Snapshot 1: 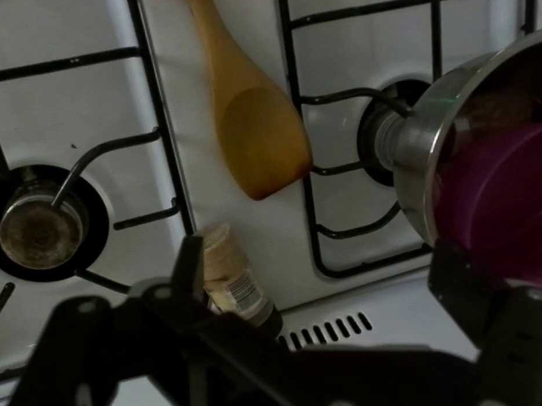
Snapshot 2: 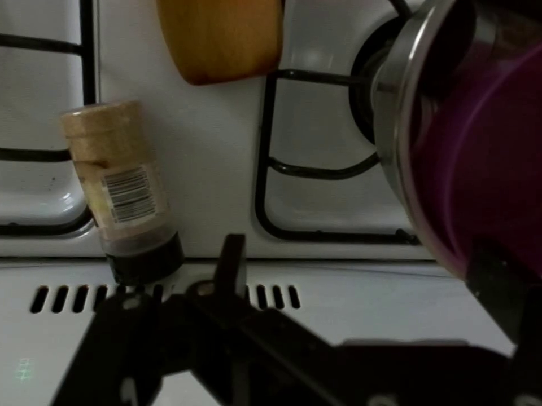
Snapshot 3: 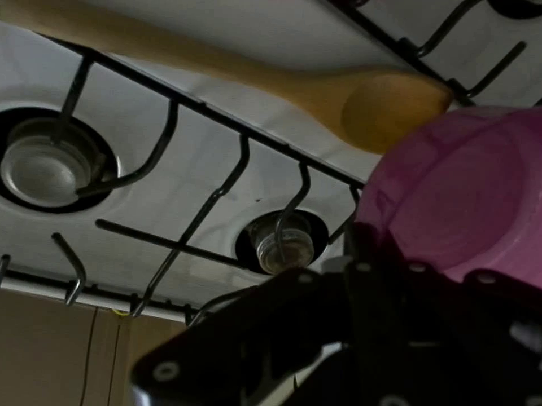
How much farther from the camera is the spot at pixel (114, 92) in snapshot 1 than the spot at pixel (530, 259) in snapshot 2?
10.0cm
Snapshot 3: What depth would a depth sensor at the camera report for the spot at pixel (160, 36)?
25.6cm
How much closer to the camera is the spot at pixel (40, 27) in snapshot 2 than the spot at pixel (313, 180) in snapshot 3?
13.6cm
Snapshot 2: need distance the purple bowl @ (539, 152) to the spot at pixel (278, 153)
15.5cm
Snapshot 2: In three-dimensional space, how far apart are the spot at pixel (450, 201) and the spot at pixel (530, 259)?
8.7cm
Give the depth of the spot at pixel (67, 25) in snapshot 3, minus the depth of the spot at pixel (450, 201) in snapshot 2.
6.8cm
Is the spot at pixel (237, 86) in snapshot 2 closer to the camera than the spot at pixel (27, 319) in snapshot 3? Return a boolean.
true
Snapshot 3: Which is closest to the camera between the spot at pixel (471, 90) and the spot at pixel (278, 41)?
the spot at pixel (278, 41)
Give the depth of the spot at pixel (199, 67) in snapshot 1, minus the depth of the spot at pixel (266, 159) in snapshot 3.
-5.0cm
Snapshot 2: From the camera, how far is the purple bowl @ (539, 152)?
22.3cm
